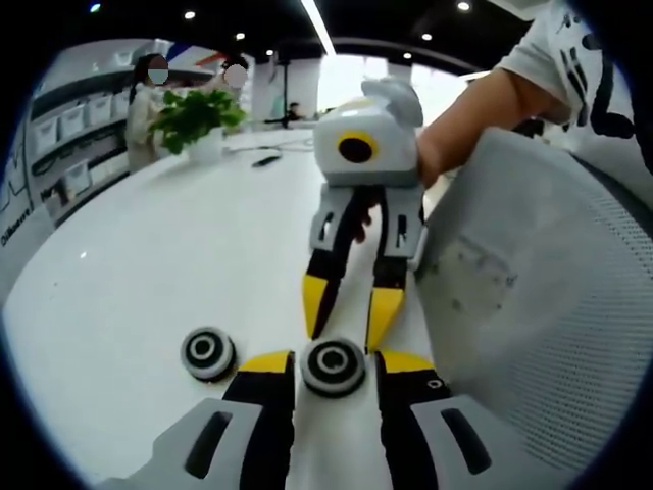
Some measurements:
* **the surface at (466,136) vs the wheel at (334,365) farther:** the surface at (466,136)
* **distance from camera to the surface at (251,248):** 9.8 inches
* **the surface at (385,226) z-depth:** 6.3 inches
* **proximity winner the surface at (192,299) vs the surface at (259,263):** the surface at (192,299)
* **the surface at (317,431) vs the surface at (310,208) nearer camera:** the surface at (317,431)
